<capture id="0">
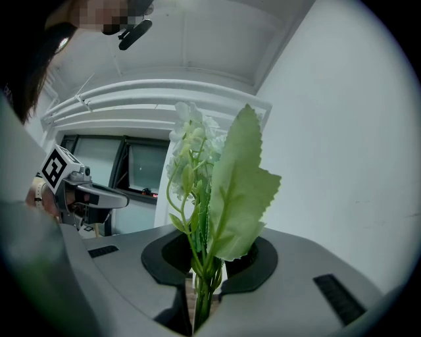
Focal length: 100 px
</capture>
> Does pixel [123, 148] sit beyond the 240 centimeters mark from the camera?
no
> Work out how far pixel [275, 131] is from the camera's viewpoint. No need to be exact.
about 80 centimeters
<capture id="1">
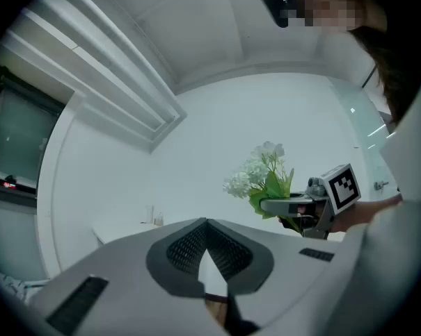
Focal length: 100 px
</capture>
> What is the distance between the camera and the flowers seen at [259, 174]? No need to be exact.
about 19 centimeters
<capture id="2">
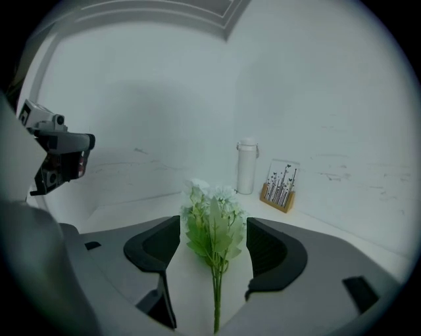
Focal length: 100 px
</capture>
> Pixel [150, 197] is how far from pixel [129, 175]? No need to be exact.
about 11 centimeters
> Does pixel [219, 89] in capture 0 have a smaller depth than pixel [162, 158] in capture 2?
no
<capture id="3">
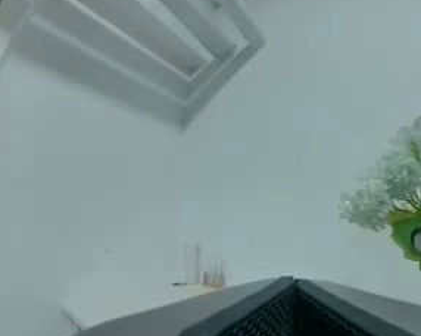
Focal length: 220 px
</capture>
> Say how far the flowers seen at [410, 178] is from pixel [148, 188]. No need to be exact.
about 107 centimeters
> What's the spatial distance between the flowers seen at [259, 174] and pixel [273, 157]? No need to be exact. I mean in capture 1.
about 5 centimeters
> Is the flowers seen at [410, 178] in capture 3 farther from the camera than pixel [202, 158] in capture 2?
no
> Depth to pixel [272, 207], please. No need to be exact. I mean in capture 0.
about 71 centimeters
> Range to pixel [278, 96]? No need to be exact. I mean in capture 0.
about 75 centimeters
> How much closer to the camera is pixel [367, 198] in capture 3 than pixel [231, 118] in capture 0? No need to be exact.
101 centimeters
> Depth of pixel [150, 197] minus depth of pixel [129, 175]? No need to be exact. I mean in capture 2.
about 5 centimeters
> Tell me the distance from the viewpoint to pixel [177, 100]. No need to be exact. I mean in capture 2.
about 31 centimeters
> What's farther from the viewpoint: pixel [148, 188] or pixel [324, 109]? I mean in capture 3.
pixel [148, 188]
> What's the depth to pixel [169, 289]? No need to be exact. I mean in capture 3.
about 103 centimeters
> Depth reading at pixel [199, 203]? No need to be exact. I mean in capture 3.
about 114 centimeters
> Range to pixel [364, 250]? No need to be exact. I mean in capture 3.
about 62 centimeters
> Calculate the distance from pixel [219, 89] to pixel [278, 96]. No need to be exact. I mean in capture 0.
about 59 centimeters
